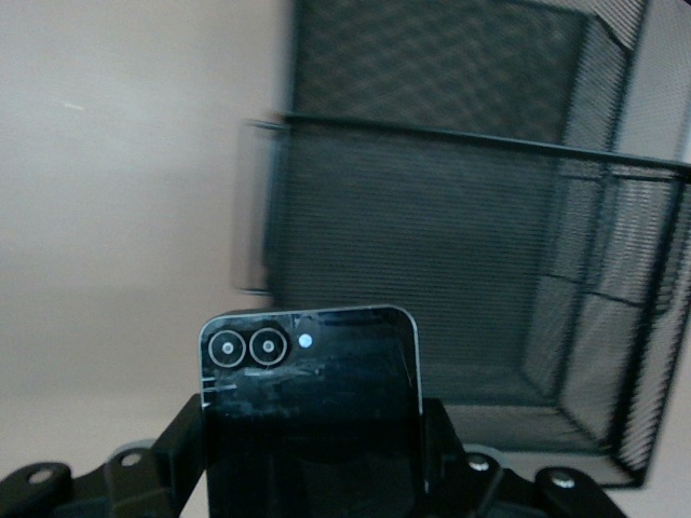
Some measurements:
Operator: Which has more distance from the camera: point (384, 41) or point (203, 432)?
Robot: Point (384, 41)
Operator: Report the depth value at the black flip phone seen at (311, 405). I need it in cm.
Robot: 14.0 cm
Operator: For this image, is point (181, 210) less than 20 cm away from the camera?
Robot: No
Operator: Work out how much farther point (191, 499) lies from the camera than point (205, 358) does. I need it in cm.
Robot: 24.9 cm
Operator: Depth to point (436, 343), please. I need it in cm.
Robot: 38.7 cm
Operator: how far the black flip phone seen at (311, 405) from point (436, 343)
I need it in cm.
Robot: 26.5 cm
Operator: Does point (385, 201) lie beyond 50 cm of the camera?
Robot: No
Operator: Distance of point (385, 201) relative to point (181, 210) in cm?
Robot: 16.8 cm
